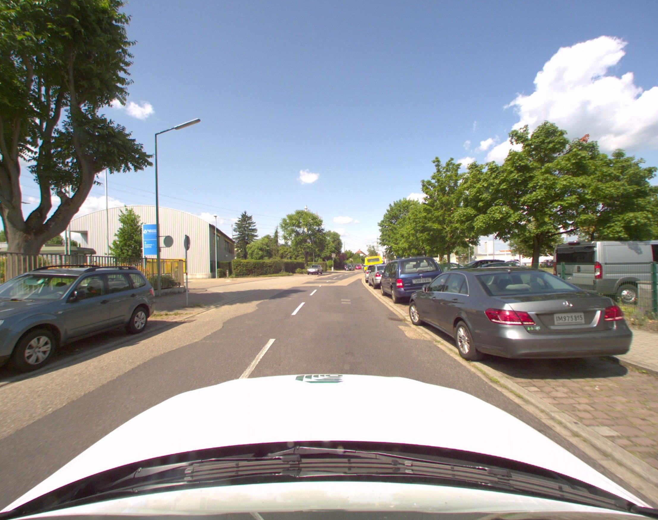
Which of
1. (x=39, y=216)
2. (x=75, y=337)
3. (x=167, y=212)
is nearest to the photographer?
(x=75, y=337)

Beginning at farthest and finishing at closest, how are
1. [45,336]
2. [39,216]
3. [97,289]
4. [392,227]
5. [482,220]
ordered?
[392,227] > [482,220] > [39,216] > [97,289] > [45,336]

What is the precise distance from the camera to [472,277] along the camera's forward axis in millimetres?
4967

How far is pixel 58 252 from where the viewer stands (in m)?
9.24

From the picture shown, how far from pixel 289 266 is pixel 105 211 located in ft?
102

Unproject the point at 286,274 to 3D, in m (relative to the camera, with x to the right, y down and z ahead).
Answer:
(-6.13, 2.07, 41.31)

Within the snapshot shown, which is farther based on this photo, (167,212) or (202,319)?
(167,212)

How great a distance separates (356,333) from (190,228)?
36456mm

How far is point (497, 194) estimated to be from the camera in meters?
14.0

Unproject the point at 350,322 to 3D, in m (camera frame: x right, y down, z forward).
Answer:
(0.55, 1.62, 7.59)

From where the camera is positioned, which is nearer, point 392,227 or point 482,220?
point 482,220

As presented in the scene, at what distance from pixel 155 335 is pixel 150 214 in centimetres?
3586

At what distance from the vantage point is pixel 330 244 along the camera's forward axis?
245ft

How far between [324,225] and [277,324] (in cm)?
4846

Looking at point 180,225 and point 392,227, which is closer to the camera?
point 180,225

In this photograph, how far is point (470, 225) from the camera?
14.1 meters

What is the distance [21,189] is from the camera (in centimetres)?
888

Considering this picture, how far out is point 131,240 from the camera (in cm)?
2467

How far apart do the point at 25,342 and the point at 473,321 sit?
23.1 feet

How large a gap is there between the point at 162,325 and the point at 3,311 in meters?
3.77

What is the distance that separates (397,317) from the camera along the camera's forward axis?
881 centimetres

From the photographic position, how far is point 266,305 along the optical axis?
424 inches

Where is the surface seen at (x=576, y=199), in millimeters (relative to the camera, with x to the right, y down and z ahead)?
(8740, -2119, 10737)
